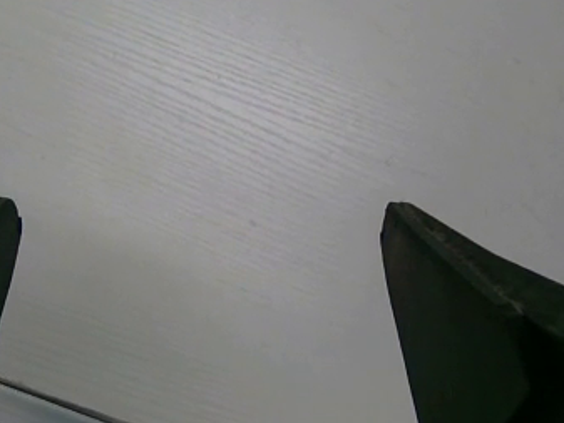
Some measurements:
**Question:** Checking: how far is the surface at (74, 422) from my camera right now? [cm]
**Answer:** 37.6 cm

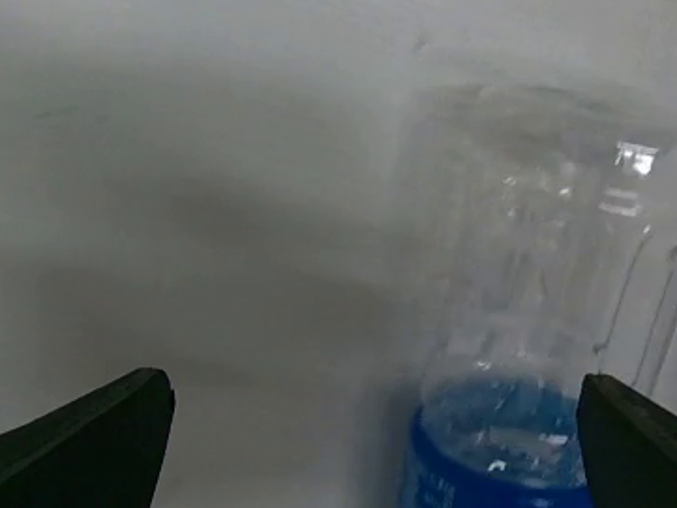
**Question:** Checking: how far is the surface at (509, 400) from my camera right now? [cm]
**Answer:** 21.6 cm

